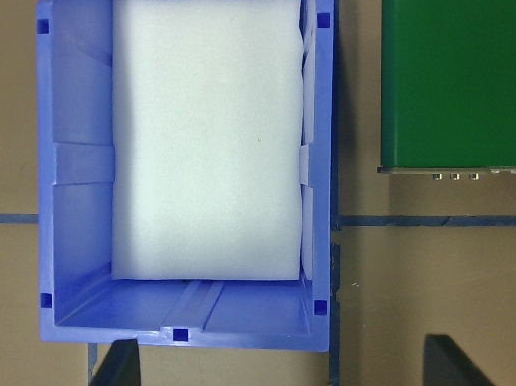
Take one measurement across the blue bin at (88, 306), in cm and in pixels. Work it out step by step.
Real size ≈ 19.8 cm
Edge pixels: (39, 145), (330, 145)
Size in pixels = 330 - 39 = 291 px
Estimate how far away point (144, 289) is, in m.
0.404
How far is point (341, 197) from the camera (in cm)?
43.7
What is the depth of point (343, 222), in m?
0.438
